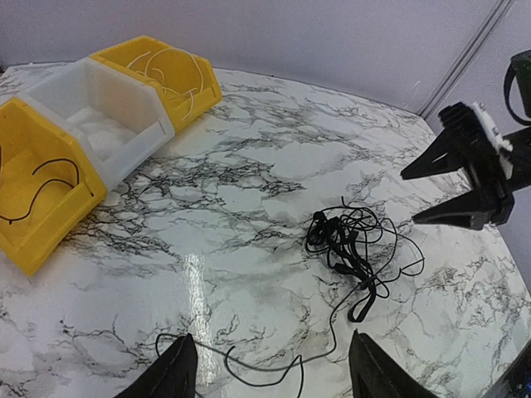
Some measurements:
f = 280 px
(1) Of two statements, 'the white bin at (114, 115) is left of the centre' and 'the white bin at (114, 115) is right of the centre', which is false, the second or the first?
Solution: the second
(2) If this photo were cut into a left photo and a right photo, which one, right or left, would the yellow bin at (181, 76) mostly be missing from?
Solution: right
